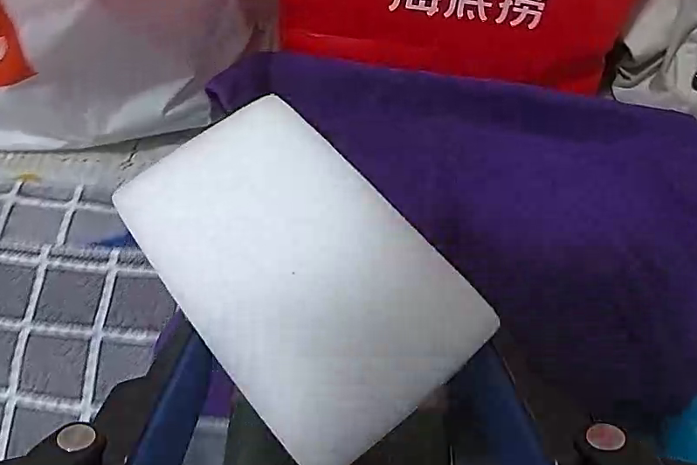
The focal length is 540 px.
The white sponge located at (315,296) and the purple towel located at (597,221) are 26.8 centimetres apart.
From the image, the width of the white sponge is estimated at 4.7 centimetres.
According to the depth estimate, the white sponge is 10.3 centimetres from the camera.
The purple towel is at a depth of 31.2 centimetres.
